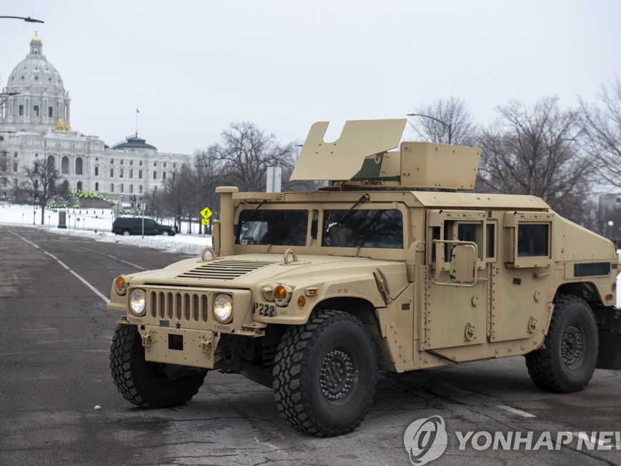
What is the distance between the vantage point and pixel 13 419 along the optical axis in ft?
25.4

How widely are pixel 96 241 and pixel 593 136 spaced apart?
32.9 meters

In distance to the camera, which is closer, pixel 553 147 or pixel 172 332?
pixel 172 332

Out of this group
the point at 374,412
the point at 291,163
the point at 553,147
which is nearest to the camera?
the point at 374,412

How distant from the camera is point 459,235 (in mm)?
8279

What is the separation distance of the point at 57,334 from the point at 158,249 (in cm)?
3460

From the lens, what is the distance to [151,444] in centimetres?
692

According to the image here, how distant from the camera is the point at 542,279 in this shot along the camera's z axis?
30.2 ft

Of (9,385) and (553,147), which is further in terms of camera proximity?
(553,147)

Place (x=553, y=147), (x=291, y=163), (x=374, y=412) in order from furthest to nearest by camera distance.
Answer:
(x=291, y=163)
(x=553, y=147)
(x=374, y=412)

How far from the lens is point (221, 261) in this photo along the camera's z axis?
8.22 m

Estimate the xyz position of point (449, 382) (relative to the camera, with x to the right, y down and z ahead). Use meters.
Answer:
(1.51, 1.62, 9.83)

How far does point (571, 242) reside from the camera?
31.4 feet

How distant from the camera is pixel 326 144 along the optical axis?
9.25m

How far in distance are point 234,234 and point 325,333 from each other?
2.52m

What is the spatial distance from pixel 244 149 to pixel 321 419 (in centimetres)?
5872

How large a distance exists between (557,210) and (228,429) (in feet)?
123

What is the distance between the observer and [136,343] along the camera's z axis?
7884 mm

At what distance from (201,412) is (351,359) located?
1654 millimetres

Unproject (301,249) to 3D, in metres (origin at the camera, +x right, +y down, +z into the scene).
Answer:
(-0.09, 0.15, 8.62)

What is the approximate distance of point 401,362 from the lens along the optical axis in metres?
7.80

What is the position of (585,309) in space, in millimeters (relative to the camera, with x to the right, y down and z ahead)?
(2923, 816, 9614)

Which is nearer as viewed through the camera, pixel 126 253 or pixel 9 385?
pixel 9 385
